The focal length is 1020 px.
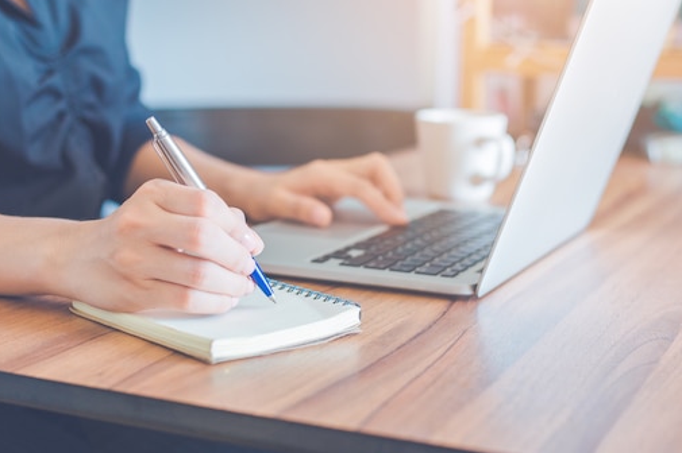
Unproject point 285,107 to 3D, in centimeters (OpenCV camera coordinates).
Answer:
(-9, -20, 175)

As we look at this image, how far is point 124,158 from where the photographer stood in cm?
136

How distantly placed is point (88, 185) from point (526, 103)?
1.28 m

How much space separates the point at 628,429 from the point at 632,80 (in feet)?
1.76

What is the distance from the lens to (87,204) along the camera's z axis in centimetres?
122

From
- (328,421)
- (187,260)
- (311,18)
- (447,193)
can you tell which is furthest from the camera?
(311,18)

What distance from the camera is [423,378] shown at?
0.62m

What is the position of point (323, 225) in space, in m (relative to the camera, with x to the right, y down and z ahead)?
(-0.02, 0.00, 1.04)

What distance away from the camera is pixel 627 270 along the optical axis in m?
0.93

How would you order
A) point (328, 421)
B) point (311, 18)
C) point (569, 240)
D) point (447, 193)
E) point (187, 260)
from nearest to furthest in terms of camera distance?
point (328, 421)
point (187, 260)
point (569, 240)
point (447, 193)
point (311, 18)

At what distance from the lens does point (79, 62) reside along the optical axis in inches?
48.2

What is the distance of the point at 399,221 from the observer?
3.42ft

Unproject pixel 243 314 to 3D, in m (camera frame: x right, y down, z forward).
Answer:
(-0.07, 0.06, 0.71)

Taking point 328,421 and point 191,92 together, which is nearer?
point 328,421

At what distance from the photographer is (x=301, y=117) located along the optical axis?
1.74m

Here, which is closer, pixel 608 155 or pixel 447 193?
pixel 608 155

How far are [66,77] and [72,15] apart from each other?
8cm

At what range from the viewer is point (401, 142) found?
1.71 meters

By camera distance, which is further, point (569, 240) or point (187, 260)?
point (569, 240)

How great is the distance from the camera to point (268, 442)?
552 millimetres

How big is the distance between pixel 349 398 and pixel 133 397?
0.40 ft

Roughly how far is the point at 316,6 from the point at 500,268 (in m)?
1.70

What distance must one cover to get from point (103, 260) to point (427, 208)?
0.52 meters
